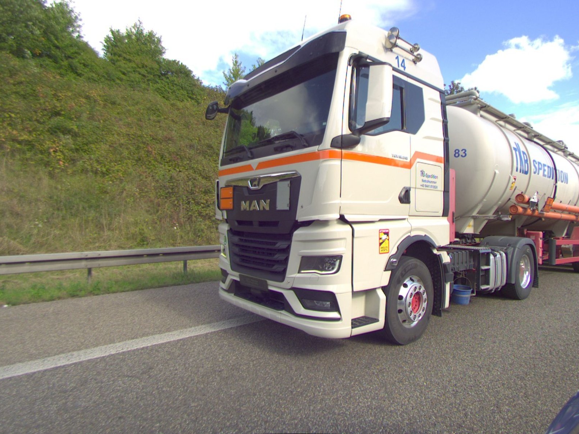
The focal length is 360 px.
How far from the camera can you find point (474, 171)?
593cm

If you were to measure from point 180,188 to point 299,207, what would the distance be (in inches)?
407

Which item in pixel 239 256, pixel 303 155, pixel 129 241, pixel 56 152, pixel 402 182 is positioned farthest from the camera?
pixel 56 152

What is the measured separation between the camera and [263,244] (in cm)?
428

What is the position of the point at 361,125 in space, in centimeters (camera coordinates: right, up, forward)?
(75, 92, 372)

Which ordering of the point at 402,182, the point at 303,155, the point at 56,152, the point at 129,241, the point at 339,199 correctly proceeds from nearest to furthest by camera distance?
the point at 339,199
the point at 303,155
the point at 402,182
the point at 129,241
the point at 56,152

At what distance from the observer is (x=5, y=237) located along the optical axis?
9.44 metres

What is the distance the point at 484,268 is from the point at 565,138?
21.8ft

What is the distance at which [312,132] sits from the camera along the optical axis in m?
3.55

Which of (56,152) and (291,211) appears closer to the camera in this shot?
(291,211)

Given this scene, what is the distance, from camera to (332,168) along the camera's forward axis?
11.2 feet

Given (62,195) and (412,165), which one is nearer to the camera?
(412,165)

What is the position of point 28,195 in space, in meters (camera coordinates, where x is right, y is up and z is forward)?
(-8.10, 0.64, 11.40)

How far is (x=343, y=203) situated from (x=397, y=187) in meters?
0.85

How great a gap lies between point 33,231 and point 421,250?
1000cm

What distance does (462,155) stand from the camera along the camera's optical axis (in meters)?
6.01

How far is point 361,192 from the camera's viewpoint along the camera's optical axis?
358cm

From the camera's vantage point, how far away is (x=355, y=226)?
138 inches

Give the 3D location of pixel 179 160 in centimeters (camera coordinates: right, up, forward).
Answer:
(-456, 228, 1506)

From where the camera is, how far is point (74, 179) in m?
13.0

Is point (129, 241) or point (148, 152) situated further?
point (148, 152)

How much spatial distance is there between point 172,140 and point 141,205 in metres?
4.93

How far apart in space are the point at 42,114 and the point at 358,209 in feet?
50.2
